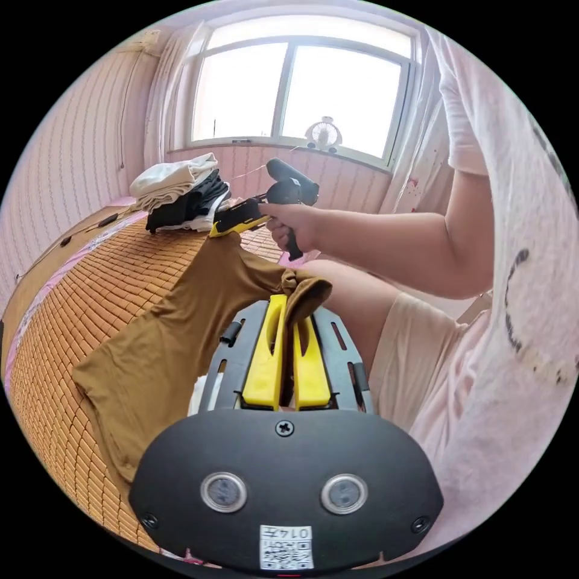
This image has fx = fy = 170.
- What is the distance between the surface at (207,182) and the surface at (298,154), measured point to point? Reply in plain English.
- Between the surface at (207,182) and the surface at (298,154), the distance is 89.1 centimetres.
- which one is more distant the surface at (312,376) or the surface at (160,263)
Reply in plain English.
- Ranking the surface at (312,376) and the surface at (160,263) by depth, the farther comes out as the surface at (160,263).
- Estimate the distance that separates the surface at (312,376) and the surface at (365,187). Reply in plain English.
- The surface at (312,376) and the surface at (365,187) are 156.5 centimetres apart.
- How far is the surface at (160,263) from the surface at (212,204)? Reply in plain English.
- Measured point to point, the surface at (160,263) and the surface at (212,204) are 36.3 centimetres apart.
- Find the depth of the surface at (212,204). Reply in plain English.
- The depth at the surface at (212,204) is 65.8 centimetres.
